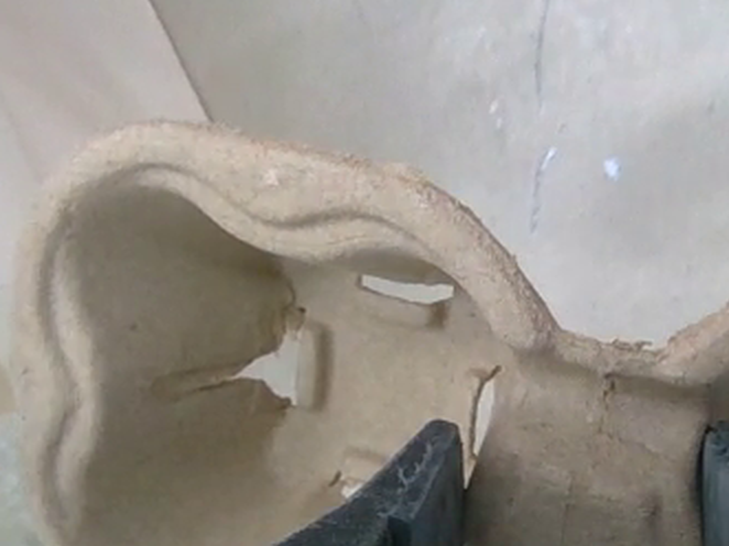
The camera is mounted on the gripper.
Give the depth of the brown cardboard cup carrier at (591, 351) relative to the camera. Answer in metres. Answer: 0.132
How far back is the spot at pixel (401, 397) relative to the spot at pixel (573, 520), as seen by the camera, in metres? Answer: 0.060
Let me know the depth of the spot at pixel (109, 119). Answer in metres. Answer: 0.346
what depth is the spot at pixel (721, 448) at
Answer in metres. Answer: 0.121
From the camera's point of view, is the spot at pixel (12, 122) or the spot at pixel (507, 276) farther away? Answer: spot at pixel (12, 122)
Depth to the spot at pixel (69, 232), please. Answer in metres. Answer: 0.177
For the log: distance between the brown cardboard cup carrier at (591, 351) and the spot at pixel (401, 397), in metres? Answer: 0.069
